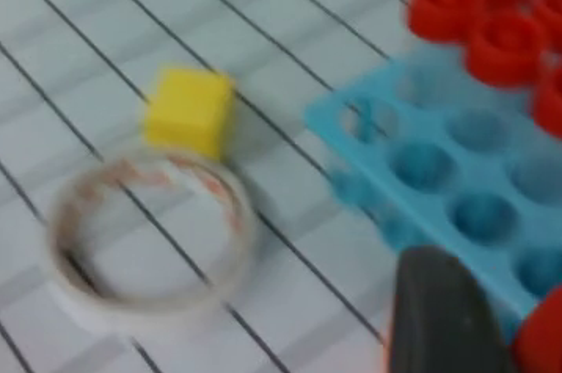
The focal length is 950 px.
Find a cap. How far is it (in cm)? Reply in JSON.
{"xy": [506, 44], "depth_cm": 35.5}
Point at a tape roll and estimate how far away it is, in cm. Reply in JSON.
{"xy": [105, 314], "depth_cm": 36.9}
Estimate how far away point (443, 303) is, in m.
0.096
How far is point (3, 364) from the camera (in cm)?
36.6
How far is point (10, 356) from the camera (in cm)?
36.9
